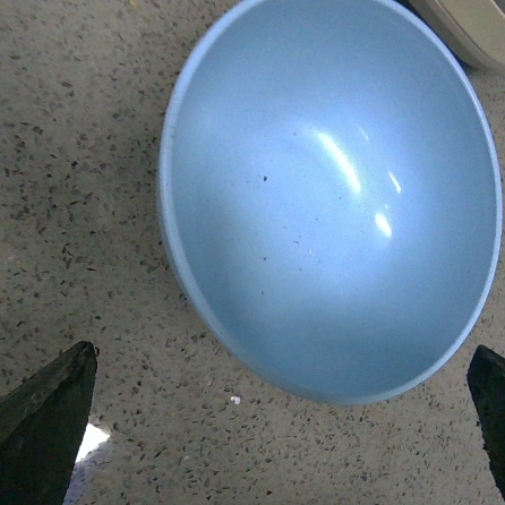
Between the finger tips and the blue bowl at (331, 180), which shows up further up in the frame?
the blue bowl at (331, 180)

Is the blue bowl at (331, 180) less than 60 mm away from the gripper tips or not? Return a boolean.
false

